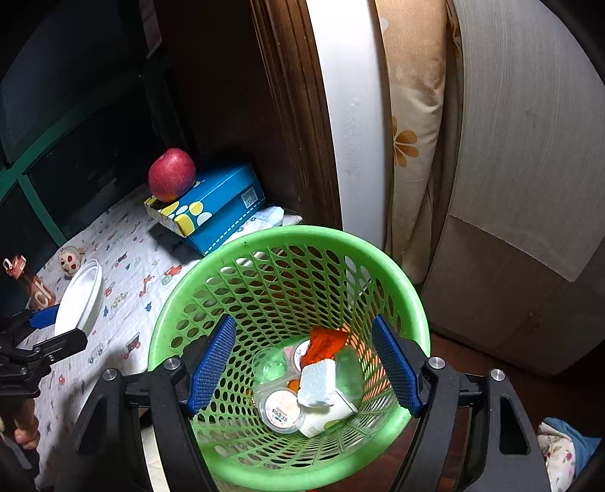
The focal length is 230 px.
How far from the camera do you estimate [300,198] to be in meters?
0.362

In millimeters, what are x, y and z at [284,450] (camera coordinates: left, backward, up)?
(19, -189, -210)

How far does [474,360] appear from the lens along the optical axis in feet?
2.017

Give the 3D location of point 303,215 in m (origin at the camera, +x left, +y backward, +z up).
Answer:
(-0.002, -0.386, 0.070)

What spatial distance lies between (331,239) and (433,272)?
45.5cm

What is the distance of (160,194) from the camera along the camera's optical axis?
31.9 centimetres

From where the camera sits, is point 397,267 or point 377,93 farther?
point 377,93

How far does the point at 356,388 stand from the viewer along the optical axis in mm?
308

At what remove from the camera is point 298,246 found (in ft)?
0.923

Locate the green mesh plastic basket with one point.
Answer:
[412,303]

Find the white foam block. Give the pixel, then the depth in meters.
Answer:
(316,382), 0.277 meters

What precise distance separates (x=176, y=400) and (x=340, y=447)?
16.1 centimetres

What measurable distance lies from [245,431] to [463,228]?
539 millimetres

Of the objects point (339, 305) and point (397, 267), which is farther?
point (339, 305)

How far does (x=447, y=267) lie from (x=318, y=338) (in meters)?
0.393

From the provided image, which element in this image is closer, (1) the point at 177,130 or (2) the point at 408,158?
(2) the point at 408,158

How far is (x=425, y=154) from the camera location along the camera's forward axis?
0.450 m

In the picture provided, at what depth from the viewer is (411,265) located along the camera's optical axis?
2.671ft

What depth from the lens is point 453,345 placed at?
0.682m
